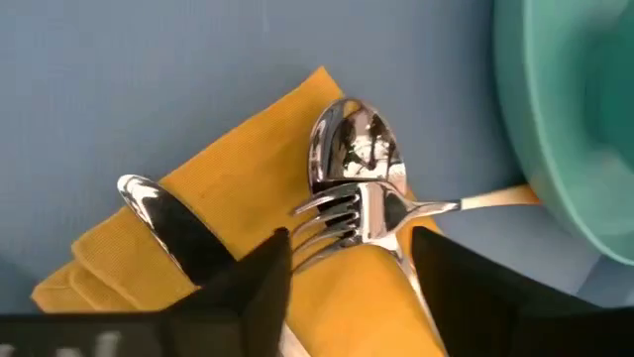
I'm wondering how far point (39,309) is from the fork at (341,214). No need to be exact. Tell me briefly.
The Euclidean distance from the fork at (341,214) to point (39,309) measures 10 cm.
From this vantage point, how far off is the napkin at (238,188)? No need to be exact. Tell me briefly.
The napkin at (238,188) has a depth from the camera of 12 cm.
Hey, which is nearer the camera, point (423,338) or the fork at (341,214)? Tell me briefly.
Of point (423,338) and the fork at (341,214), the shallower in depth is the fork at (341,214).
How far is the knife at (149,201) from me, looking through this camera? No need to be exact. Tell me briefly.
Along the camera's viewing axis, the knife at (149,201) is 10 cm out.
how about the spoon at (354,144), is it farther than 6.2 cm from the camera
yes
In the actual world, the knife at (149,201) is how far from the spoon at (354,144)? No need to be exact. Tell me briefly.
Measured in 3D, the distance from the knife at (149,201) to the spoon at (354,144) is 7 cm.
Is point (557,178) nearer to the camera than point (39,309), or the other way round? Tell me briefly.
Comparing point (39,309) with point (557,178), the nearer to the camera is point (39,309).
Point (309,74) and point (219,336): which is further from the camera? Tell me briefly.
Comparing point (219,336) and point (309,74), the more distant object is point (309,74).
